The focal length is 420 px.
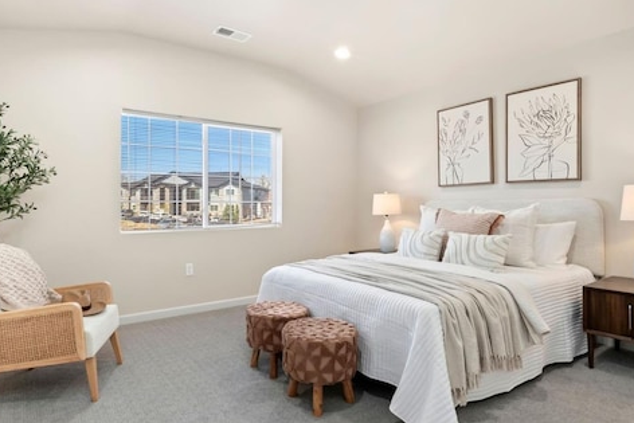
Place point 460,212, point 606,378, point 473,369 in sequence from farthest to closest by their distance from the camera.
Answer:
point 460,212 > point 606,378 > point 473,369

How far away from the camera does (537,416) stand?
2286mm

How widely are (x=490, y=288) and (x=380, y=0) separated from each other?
2.31 meters

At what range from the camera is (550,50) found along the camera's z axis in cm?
380

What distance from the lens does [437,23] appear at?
364cm

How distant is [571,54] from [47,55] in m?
4.43

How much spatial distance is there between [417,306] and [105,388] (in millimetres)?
1936

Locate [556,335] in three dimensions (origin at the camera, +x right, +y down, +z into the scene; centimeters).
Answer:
(161, 84, 297)

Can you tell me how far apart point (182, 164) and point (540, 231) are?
340 centimetres

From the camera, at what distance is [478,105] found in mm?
4284

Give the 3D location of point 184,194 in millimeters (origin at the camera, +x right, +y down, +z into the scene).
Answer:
(-1415, -184, 4354)

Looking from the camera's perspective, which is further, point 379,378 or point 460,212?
point 460,212

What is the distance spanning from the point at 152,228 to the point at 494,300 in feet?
10.4

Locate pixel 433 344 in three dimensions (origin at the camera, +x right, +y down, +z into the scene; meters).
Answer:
(0.55, 0.64, 2.06)

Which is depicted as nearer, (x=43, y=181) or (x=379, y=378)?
(x=379, y=378)

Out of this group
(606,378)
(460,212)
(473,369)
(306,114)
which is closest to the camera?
(473,369)

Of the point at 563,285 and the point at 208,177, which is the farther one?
the point at 208,177

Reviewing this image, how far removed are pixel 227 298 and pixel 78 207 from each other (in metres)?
1.79

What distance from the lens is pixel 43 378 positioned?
8.55 feet

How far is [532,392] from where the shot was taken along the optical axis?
8.47 feet

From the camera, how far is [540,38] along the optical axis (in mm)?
3658

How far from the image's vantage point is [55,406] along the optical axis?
2246 millimetres

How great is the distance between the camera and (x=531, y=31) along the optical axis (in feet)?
11.8
